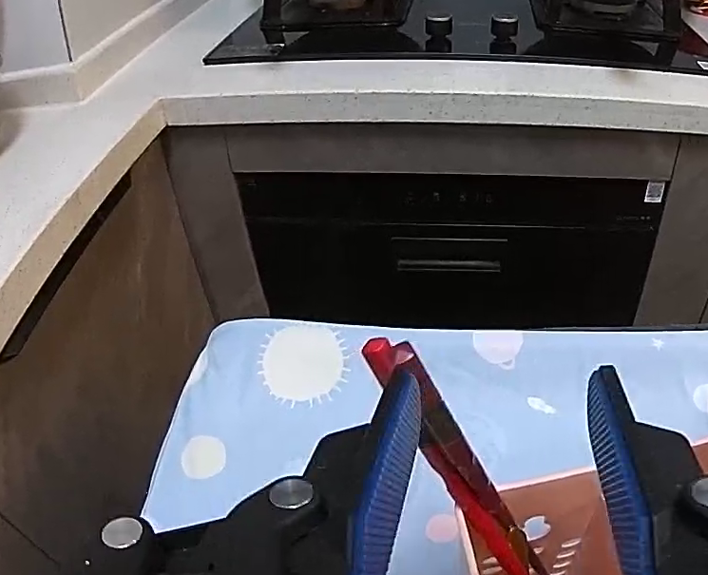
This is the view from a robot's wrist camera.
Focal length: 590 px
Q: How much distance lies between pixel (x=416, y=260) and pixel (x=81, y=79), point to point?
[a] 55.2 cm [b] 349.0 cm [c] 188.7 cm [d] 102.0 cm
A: a
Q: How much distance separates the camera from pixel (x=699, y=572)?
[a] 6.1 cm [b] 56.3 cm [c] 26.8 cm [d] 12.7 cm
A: a
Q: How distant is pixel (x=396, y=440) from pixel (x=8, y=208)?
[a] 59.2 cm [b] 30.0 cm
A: a
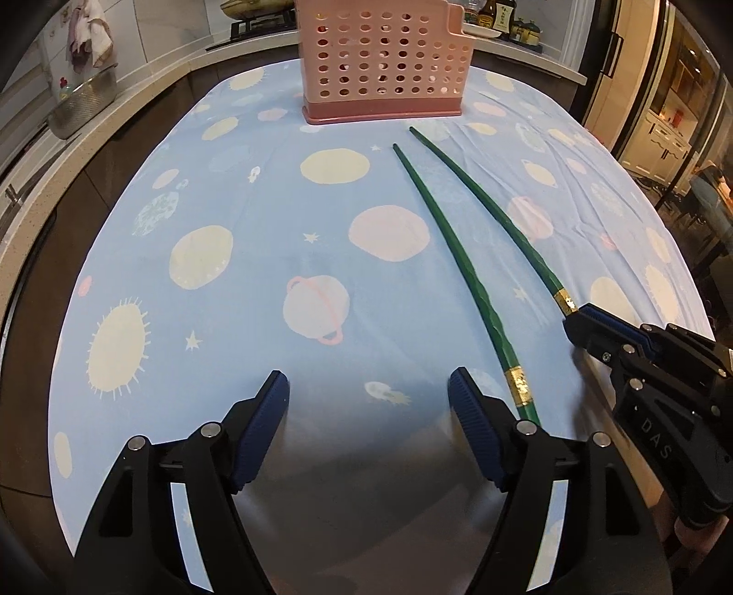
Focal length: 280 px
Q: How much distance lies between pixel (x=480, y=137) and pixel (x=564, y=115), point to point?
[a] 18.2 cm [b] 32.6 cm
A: b
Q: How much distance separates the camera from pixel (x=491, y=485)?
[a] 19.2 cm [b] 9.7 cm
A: b
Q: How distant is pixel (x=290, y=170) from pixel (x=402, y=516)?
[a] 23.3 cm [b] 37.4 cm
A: a
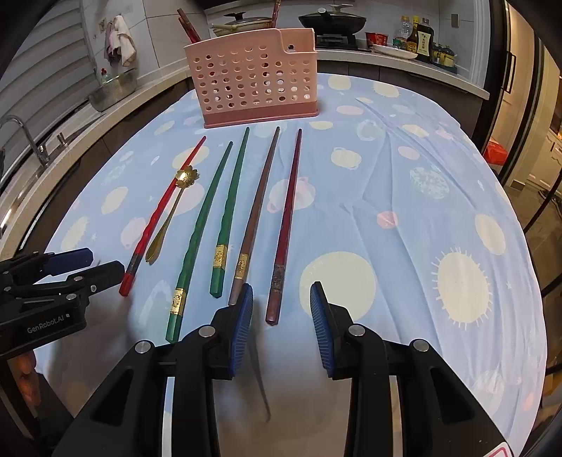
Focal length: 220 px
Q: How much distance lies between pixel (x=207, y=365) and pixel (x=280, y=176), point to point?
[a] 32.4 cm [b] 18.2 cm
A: b
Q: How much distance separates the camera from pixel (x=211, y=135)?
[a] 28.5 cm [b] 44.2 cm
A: a
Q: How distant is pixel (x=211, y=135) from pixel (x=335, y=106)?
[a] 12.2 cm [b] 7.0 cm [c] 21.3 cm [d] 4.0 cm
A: c
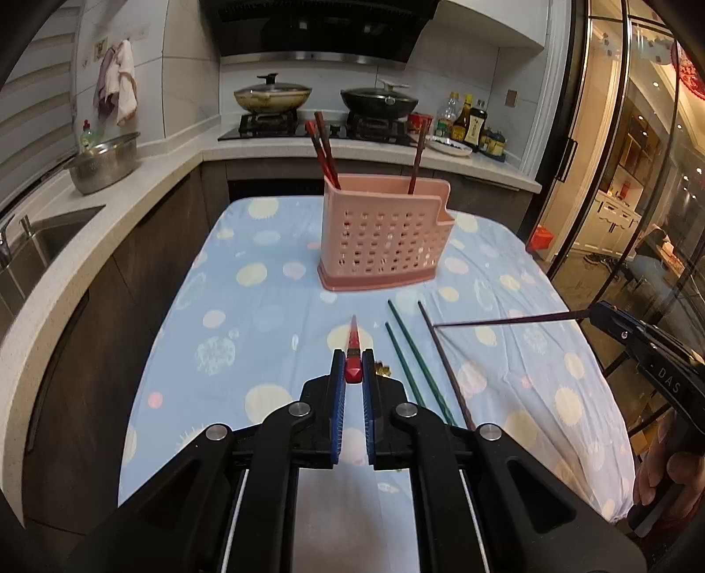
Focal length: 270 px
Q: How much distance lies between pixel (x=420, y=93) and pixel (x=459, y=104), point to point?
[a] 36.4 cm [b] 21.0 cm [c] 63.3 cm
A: b
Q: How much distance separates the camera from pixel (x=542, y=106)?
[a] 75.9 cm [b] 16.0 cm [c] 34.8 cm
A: a
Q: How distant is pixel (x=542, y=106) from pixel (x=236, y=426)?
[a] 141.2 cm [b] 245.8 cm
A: a
